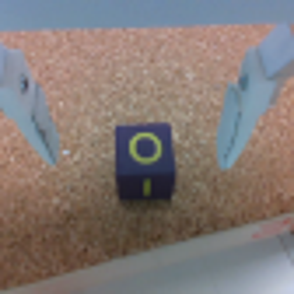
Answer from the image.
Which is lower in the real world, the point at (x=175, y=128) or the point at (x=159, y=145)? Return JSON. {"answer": "point at (x=175, y=128)"}
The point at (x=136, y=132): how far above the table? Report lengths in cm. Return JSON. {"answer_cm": 3.4}
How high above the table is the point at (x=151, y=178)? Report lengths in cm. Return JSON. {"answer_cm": 2.9}
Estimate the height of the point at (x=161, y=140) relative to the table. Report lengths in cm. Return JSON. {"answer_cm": 3.4}
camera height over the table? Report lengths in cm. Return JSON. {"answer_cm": 21.6}
